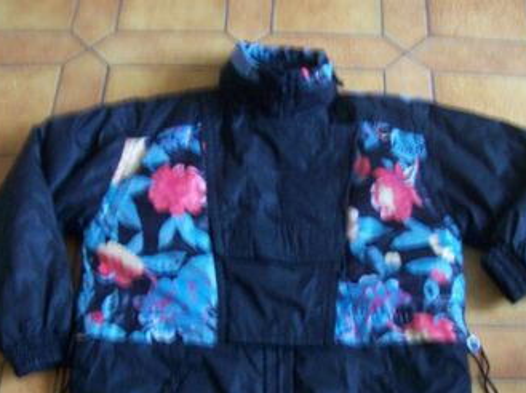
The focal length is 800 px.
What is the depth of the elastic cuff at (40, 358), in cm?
126.4
